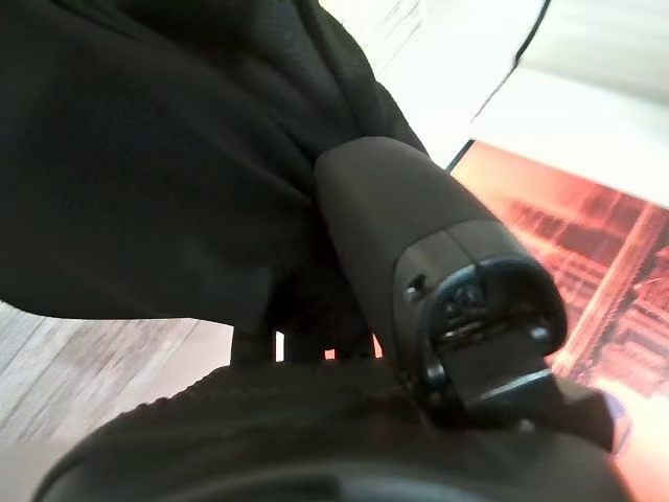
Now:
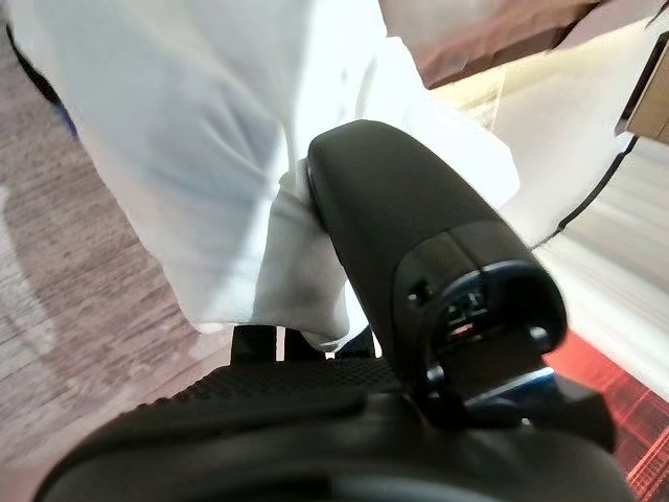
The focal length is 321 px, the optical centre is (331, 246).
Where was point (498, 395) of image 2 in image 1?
on the gripper
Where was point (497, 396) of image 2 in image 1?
on the gripper
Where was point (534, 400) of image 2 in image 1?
on the gripper
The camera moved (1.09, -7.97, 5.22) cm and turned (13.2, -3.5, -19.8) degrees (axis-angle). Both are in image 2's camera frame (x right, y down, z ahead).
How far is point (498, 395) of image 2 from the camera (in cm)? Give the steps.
In image 1: it moves with the camera, so can't triangulate
Depth by eye ≈ 4.8 cm
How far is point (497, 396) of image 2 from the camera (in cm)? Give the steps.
In image 1: it moves with the camera, so can't triangulate
Depth by eye ≈ 4.8 cm
